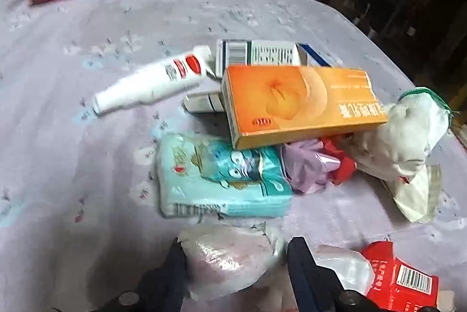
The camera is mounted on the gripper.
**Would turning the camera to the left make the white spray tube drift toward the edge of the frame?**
no

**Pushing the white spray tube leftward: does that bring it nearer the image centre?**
no

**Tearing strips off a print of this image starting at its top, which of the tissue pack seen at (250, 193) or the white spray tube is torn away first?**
the white spray tube

